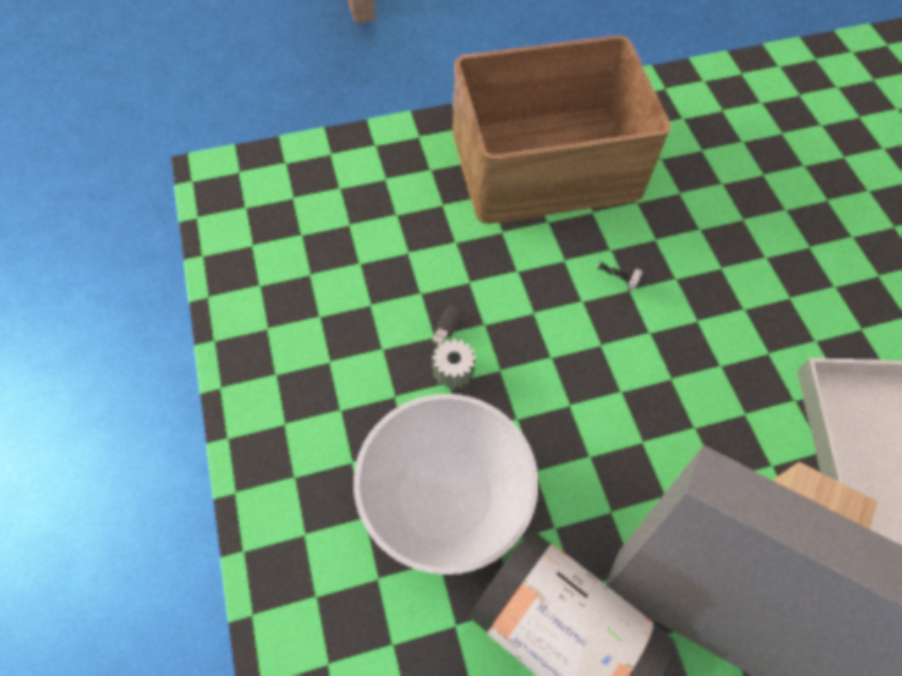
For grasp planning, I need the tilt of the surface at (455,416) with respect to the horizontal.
58°
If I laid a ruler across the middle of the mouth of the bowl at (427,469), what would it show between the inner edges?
11.5 centimeters
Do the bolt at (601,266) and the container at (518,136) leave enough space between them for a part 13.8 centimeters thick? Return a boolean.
false
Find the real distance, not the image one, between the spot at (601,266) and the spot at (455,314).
13.1 centimeters
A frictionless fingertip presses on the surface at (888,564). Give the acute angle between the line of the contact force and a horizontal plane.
77°
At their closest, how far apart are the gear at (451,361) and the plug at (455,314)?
0.5 centimeters
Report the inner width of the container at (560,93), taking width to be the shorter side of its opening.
11.1 centimeters
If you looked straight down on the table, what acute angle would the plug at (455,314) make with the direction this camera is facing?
25°
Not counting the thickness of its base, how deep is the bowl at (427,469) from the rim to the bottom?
3.7 centimeters
